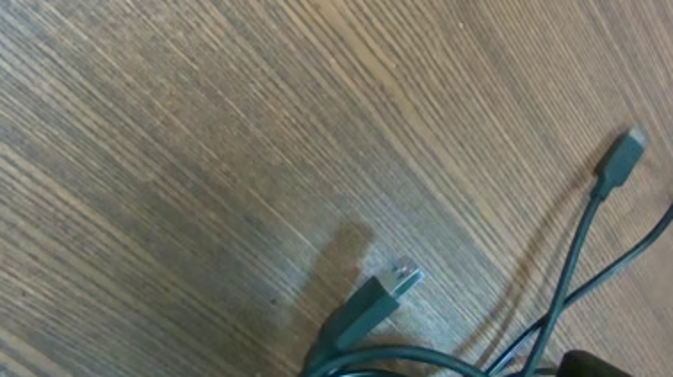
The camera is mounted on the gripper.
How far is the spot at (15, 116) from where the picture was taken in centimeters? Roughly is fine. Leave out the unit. 14
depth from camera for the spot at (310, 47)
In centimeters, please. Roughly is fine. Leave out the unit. 18
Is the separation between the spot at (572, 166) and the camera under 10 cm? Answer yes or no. no
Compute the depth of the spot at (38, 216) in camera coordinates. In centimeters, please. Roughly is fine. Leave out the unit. 15
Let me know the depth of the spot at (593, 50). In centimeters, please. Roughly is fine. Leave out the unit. 25
